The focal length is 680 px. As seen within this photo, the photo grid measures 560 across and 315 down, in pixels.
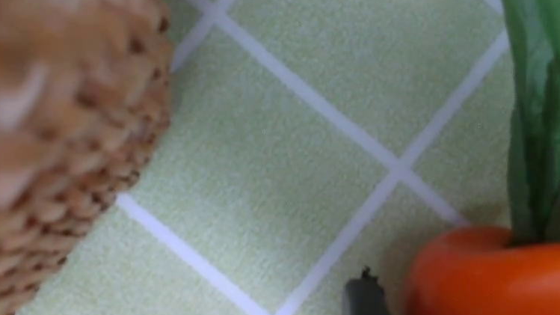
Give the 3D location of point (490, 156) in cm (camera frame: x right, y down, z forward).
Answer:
(4.4, 0.0, 14.4)

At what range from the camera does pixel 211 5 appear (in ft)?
0.459

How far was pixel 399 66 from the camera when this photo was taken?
14.4 cm

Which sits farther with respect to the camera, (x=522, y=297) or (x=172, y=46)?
(x=172, y=46)

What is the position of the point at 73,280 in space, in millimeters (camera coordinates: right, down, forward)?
(-40, 24, 131)

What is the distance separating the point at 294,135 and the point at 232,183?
16mm

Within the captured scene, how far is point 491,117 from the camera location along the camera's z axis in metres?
0.145

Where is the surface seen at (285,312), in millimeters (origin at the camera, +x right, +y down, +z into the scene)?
(1, 31, 136)

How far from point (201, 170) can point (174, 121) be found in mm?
11

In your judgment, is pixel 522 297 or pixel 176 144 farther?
pixel 176 144

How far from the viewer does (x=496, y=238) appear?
12.5 cm

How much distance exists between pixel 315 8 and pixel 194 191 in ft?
0.150

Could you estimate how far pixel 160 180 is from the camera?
13.5 cm

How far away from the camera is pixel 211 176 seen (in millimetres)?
136

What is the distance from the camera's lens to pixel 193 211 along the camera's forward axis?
0.444ft

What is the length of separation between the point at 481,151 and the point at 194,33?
6.5 centimetres

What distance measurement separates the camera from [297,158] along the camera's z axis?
13.9cm

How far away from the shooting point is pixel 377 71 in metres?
0.143

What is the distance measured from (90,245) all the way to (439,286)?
0.066 m

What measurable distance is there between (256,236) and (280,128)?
0.075 ft
